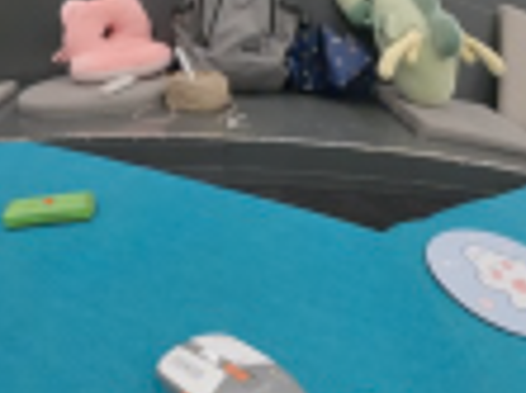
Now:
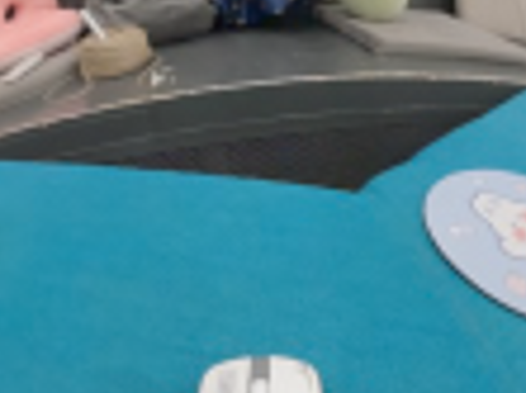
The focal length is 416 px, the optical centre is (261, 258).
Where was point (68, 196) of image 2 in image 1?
[162, 193]
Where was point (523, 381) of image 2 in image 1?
[478, 358]
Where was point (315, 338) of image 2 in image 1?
[337, 306]
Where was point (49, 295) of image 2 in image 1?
[149, 251]
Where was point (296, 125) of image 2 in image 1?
[340, 183]
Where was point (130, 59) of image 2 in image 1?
[211, 100]
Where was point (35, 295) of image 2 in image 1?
[137, 249]
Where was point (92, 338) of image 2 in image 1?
[182, 281]
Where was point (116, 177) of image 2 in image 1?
[201, 188]
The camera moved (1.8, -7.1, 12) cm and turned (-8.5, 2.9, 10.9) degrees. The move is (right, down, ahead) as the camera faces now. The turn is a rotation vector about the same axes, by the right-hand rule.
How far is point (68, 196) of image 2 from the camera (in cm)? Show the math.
Same point in image 1: (162, 193)
Lens distortion: too large to triangulate
Depth: about 38.4 cm
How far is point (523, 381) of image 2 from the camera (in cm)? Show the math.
Same point in image 1: (478, 358)
Lens distortion: too large to triangulate
Depth: about 20.6 cm
